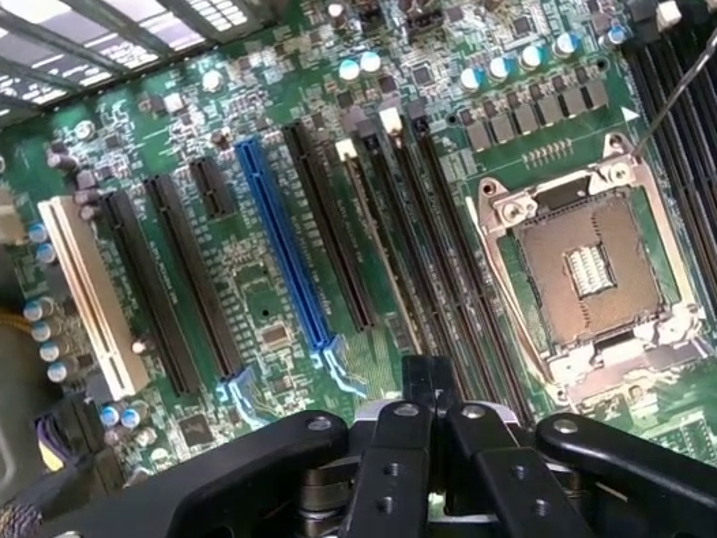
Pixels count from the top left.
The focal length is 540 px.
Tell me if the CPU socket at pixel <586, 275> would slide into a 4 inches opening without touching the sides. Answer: yes
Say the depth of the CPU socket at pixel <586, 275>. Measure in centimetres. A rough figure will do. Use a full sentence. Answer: From where the picture was taken, the CPU socket at pixel <586, 275> is about 23 centimetres away.
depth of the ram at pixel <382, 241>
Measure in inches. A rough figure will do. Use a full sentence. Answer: The ram at pixel <382, 241> sits 9 inches from the camera.
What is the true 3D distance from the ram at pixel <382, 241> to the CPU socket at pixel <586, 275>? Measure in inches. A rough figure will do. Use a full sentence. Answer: In the real scene, the ram at pixel <382, 241> and the CPU socket at pixel <586, 275> are separated by 3 inches, point to point.
